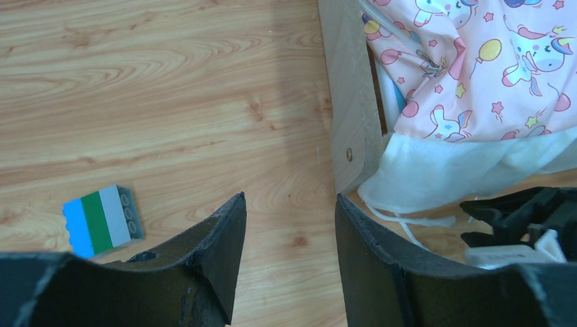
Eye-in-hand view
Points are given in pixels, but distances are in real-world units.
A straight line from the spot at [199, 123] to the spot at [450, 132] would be 11 inches long.
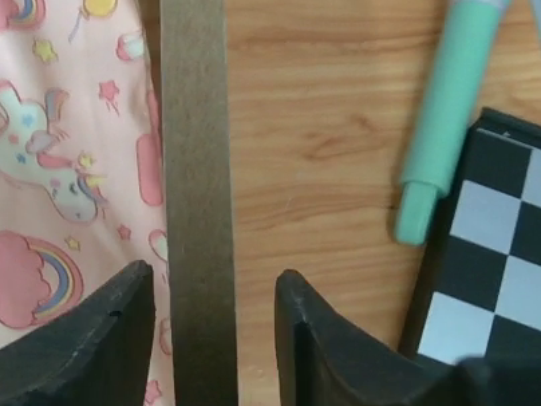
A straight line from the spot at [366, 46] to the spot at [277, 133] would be 4 inches long.
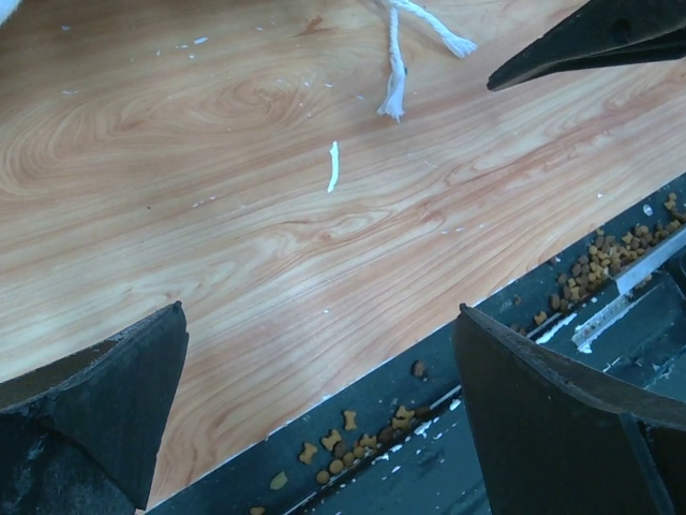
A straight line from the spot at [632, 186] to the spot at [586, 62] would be 7 inches long.
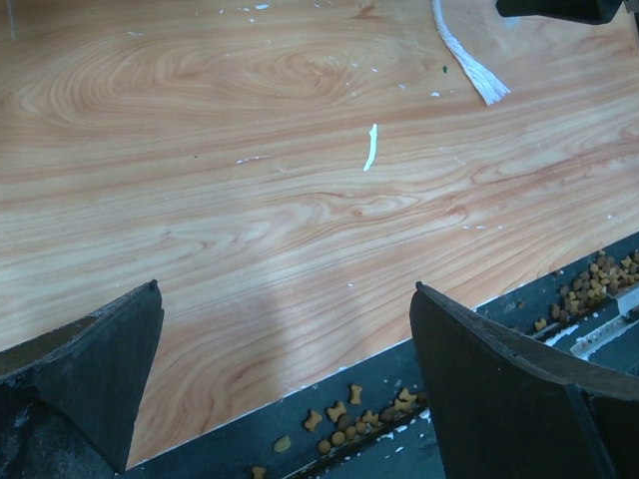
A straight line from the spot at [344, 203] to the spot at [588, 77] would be 11 inches long.
